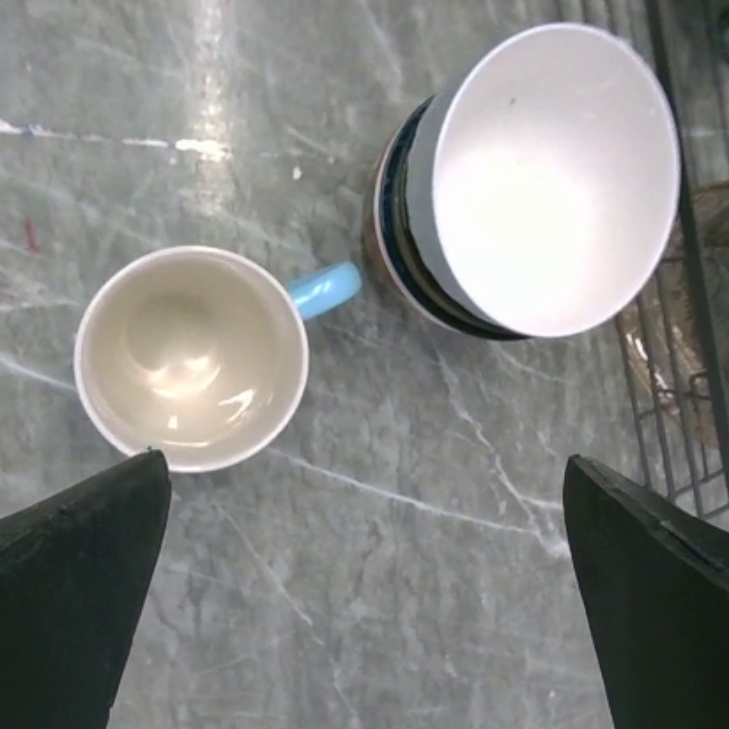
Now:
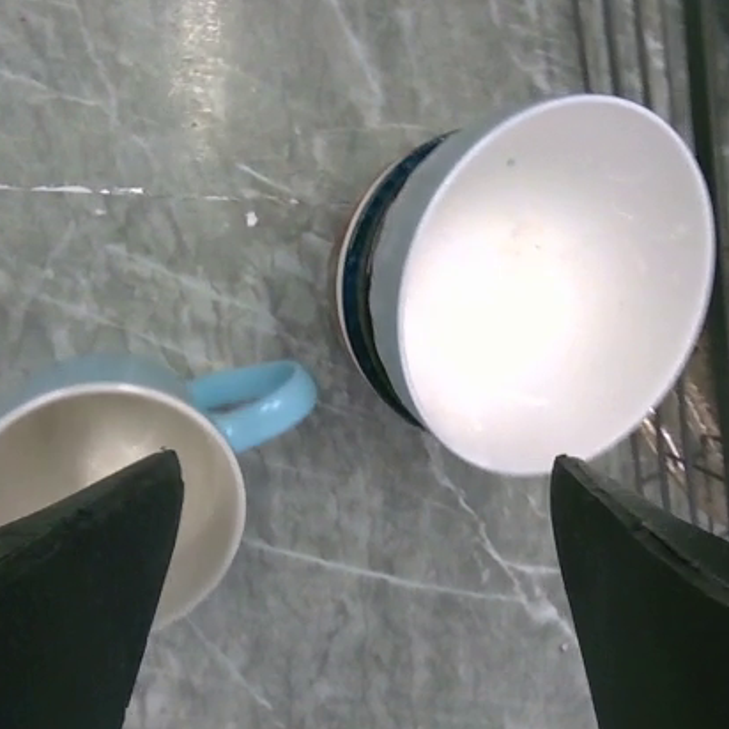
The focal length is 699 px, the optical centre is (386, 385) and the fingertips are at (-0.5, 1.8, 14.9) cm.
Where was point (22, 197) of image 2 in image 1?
[113, 147]
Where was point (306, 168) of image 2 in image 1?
[341, 133]
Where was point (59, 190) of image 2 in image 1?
[142, 143]
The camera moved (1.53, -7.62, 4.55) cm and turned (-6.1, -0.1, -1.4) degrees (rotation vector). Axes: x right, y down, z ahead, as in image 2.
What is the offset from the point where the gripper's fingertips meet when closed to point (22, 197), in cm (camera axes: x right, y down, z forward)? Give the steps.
In image 1: (113, 147)
Lens distortion: small
Without the rotation = (113, 147) rotated by (6.1, 0.1, 1.4) degrees = (109, 54)
Shift in y = 54 - 197 = -143 px
Pixels from centre = 54 - 385 = -331 px
Depth = (focal length * move down - pixels from centre * move ahead) / shift = (699 * (-7.62) - (-331) * 4.55) / (-143) = (-5326.38 - (-1506.05)) / (-143) = -3820.33 / (-143) = 26.7 cm
Right of the camera ~ -14.1 cm
Down from the camera ~ -7.3 cm
Offset = (right, down, depth) - fingertips = (-14.1, -7.3, 26.7) - (-0.5, 1.8, 14.9) = (-13.6, -9.1, 11.8) cm
Between the fingers? no
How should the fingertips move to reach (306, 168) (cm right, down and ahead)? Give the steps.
In image 1: (341, 133)
Lens distortion: small
Without the rotation = (341, 133) rotated by (6.1, 0.1, 1.4) degrees = (348, 44)
Shift in y = 44 - 168 = -124 px
Pixels from centre = 44 - 385 = -341 px
Depth = (focal length * move down - pixels from centre * move ahead) / shift = (699 * (-7.62) - (-341) * 4.55) / (-124) = (-5326.38 - (-1551.55)) / (-124) = -3774.83 / (-124) = 30.4 cm
Right of the camera = (x - centre x) * depth / focal length = (306 - 386) * 30.4 / 699 = -3.5 cm
Down from the camera = (y - centre y) * depth / focal length = (168 - 385) * 30.4 / 699 = -9.4 cm
Offset = (right, down, depth) - fingertips = (-3.5, -9.4, 30.4) - (-0.5, 1.8, 14.9) = (-3.0, -11.2, 15.5) cm
Between the fingers? no
